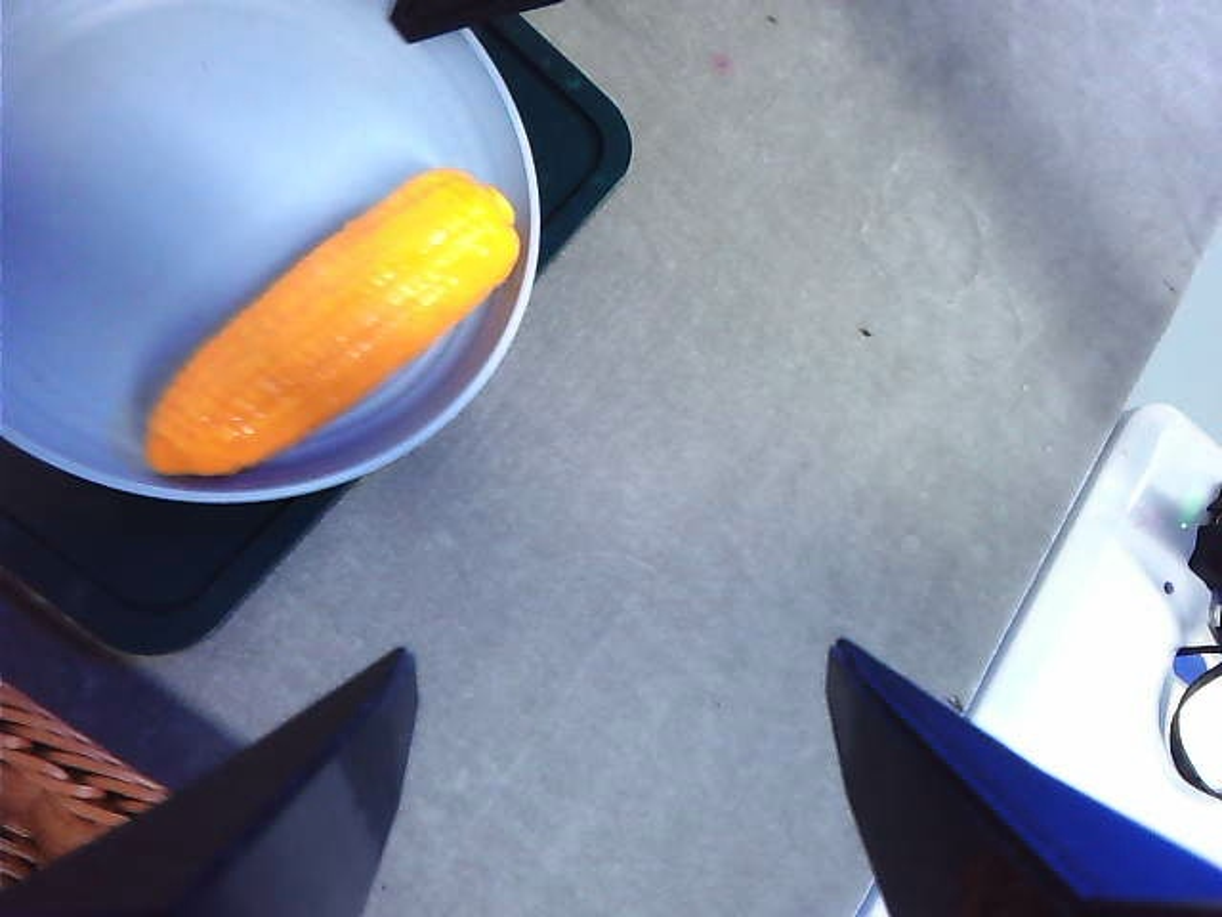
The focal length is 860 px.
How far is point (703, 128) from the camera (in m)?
0.374
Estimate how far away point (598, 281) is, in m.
0.347
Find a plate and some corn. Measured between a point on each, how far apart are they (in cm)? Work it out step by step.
Plate: pixel (115, 155), depth ≈ 28.4 cm
Corn: pixel (335, 321), depth ≈ 26.0 cm
Gap in the image plane ≈ 9.9 cm
Depth gap = 28.4 - 26.0 = 2.4 cm
Total distance = sqrt(gap in the image plane^2 + depth gap^2) = sqrt(9.9^2 + 2.4^2) = 10.2 cm
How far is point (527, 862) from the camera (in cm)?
30.1
